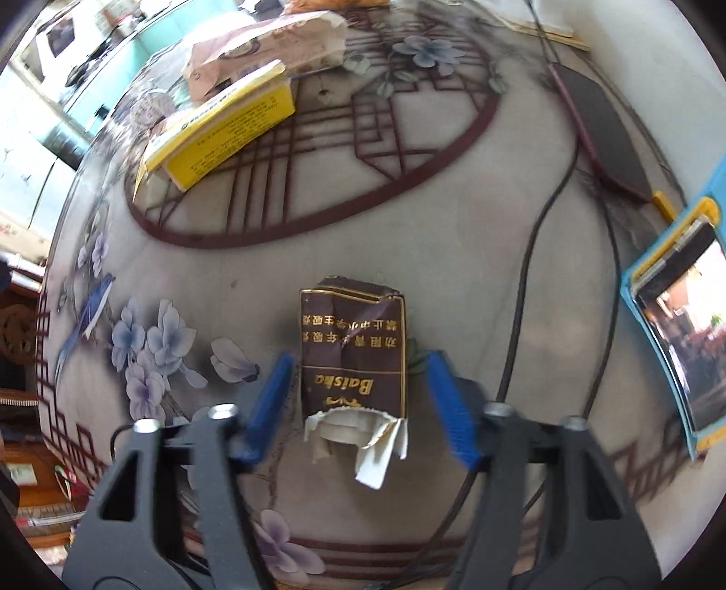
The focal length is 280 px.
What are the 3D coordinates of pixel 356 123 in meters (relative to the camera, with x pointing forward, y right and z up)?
(0.182, -0.003, 0.119)

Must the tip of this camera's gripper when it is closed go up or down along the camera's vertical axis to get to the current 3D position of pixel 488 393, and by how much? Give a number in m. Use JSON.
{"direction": "down", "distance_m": 0.020}

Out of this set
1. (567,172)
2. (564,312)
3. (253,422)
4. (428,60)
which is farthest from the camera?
(428,60)

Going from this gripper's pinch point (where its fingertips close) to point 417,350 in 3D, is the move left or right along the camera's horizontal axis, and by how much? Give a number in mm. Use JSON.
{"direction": "right", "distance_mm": 27}

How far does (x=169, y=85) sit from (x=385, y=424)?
0.508 meters

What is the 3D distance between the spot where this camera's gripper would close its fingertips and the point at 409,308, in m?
0.037

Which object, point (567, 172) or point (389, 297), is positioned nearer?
point (389, 297)

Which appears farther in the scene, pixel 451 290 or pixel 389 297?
pixel 451 290

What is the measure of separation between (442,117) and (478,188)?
6.8cm

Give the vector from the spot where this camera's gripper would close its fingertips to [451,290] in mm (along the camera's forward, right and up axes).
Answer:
(14, 47, 34)

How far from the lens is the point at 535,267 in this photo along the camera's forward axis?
0.140 meters

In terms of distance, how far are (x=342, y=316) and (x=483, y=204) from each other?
0.110 m

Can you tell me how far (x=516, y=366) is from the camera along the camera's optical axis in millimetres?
128

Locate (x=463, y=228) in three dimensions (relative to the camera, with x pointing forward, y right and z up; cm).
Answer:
(15.1, 5.8, 3.2)

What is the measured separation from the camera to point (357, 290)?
0.120 metres

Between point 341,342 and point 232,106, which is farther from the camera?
point 232,106

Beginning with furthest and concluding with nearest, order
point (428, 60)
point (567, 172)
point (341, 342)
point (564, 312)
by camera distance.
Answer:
point (428, 60)
point (567, 172)
point (564, 312)
point (341, 342)

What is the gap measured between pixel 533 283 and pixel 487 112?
14.0cm

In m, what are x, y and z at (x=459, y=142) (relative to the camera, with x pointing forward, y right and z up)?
(0.167, 0.068, 0.099)

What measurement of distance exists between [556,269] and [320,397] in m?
0.147

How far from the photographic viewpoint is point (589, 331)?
0.125 metres

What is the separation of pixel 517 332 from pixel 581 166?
0.486ft

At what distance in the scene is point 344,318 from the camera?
113 millimetres

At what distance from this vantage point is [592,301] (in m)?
0.129

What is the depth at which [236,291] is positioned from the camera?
159mm

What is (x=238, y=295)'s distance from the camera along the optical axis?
15.8 cm

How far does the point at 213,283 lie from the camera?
16.2 cm
